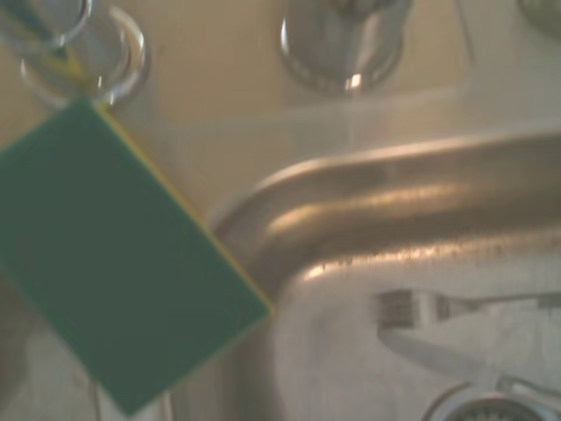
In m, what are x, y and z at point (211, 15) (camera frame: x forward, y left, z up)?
(0.418, 0.060, 0.156)

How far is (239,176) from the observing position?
0.402 m

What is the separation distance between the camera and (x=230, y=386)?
0.383 metres

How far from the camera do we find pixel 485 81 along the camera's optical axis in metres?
0.415

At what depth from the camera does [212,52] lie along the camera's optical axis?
0.414 m

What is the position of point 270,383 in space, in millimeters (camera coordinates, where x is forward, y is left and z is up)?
(390, 13, -126)

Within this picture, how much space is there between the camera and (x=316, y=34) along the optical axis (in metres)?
0.391

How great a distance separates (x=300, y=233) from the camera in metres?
0.394

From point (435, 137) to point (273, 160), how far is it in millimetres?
127

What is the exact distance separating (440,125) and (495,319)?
15.3cm

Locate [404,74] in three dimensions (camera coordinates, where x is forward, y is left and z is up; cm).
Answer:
(41.5, -9.2, 11.0)

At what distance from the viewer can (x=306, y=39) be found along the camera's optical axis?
0.400 meters

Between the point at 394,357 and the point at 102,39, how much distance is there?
31.6 cm

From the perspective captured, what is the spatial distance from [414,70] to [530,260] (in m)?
0.171

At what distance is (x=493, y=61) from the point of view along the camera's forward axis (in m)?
0.417

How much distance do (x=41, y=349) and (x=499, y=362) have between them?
338 mm

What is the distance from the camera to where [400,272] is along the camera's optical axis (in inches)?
15.66

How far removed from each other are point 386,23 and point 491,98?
105 millimetres
